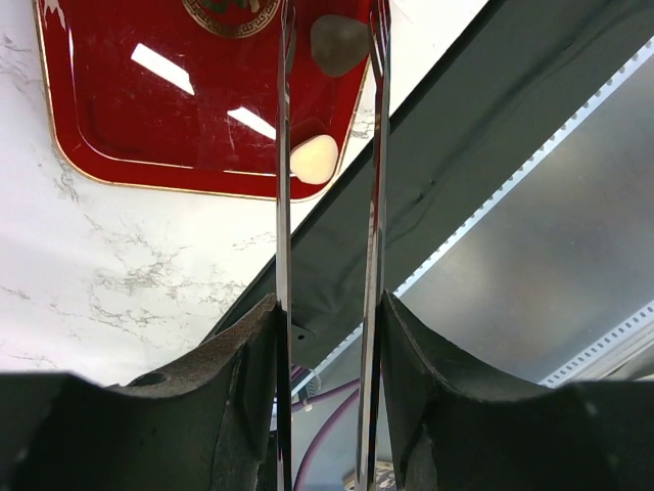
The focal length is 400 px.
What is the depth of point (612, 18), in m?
0.272
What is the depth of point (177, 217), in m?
0.286
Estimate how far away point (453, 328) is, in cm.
44.8
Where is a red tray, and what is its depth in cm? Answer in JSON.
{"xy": [133, 114], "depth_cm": 23.6}
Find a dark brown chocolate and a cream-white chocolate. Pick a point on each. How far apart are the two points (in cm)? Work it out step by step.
Dark brown chocolate: at (340, 43), depth ~ 22.1 cm
Cream-white chocolate: at (313, 160), depth ~ 26.3 cm
Offset in the image plane ~ 5.9 cm
Depth offset = 26.3 - 22.1 = 4.2 cm
Straight-line distance = sqrt(offset in the image plane**2 + depth offset**2) = sqrt(5.9**2 + 4.2**2) = 7.2 cm
